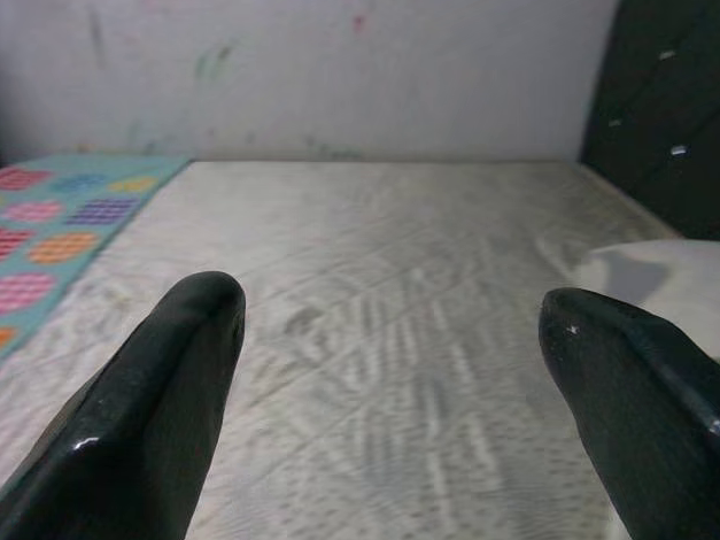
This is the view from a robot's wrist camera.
Could you estimate how far point 410,316 is from the camera? I need it in m.
Answer: Maybe 0.759 meters.
how far point 566,293 from point 86,292
I need it in m.
Answer: roughly 0.886 meters
Which of point 355,252 and point 566,293 is at the greater distance from the camera?
Answer: Point 355,252 sits farther back.
For point 86,292 and point 681,361, how much farther from the camera is the first? I need it in m.
Answer: About 0.749 meters.
Tell me how far into the scene point 560,513 sits, measured from the camera. I need it in m.
Answer: 0.473 meters.
Tell me how far it is between point 410,316 and point 160,386. I need it in m.
Answer: Just about 0.707 meters.
